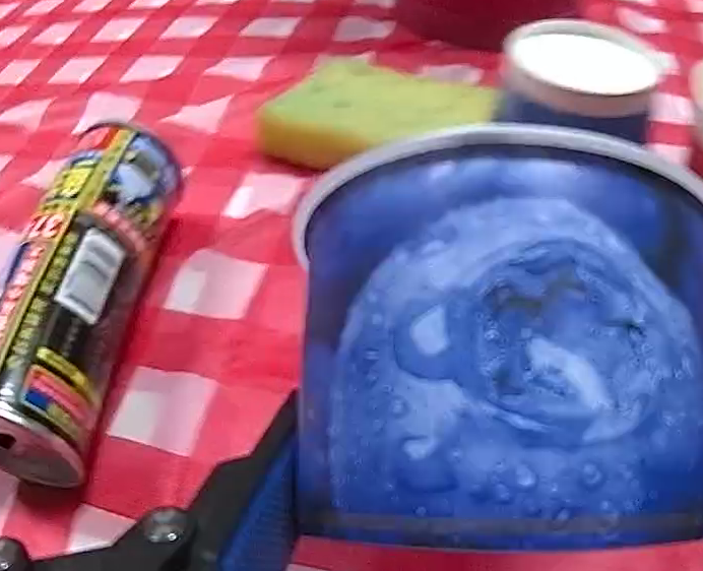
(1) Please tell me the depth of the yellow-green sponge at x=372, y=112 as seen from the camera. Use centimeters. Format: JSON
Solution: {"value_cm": 27.2}
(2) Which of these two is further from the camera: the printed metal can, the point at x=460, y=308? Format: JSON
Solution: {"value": "printed metal can"}
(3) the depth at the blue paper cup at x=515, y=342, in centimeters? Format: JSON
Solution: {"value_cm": 7.2}
